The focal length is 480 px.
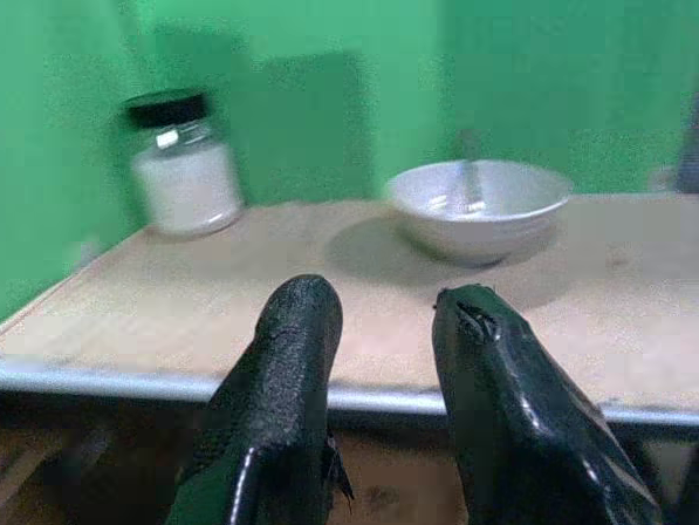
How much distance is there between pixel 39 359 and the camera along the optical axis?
376 millimetres

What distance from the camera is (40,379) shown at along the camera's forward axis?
35.6 centimetres

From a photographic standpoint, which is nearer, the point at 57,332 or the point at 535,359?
the point at 535,359

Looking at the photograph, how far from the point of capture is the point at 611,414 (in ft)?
0.897

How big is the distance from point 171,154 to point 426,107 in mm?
280

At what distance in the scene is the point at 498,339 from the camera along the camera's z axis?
72 mm

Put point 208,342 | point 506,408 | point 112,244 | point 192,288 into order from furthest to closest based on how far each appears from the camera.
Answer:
point 112,244 > point 192,288 > point 208,342 > point 506,408

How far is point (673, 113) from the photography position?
1.550 feet

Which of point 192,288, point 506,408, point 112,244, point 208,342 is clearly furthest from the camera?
point 112,244

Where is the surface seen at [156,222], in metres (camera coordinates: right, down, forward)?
(-0.219, -0.046, 0.541)

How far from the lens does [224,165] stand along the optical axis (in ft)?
1.825

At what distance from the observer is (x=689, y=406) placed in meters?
0.273

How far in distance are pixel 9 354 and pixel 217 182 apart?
263mm

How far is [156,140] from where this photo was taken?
0.505 m

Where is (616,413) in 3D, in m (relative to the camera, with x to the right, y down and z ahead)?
(0.153, 0.086, 0.273)

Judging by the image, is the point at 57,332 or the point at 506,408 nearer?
the point at 506,408

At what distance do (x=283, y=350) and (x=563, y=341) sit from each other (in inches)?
11.99

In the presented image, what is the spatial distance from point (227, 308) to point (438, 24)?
1.144 ft

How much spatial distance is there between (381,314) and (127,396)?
0.194 m

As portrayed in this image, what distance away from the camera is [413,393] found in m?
0.300

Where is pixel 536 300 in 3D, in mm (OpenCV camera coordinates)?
(146, 30, 372)

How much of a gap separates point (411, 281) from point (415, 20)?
274 mm

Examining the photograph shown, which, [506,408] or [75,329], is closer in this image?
[506,408]
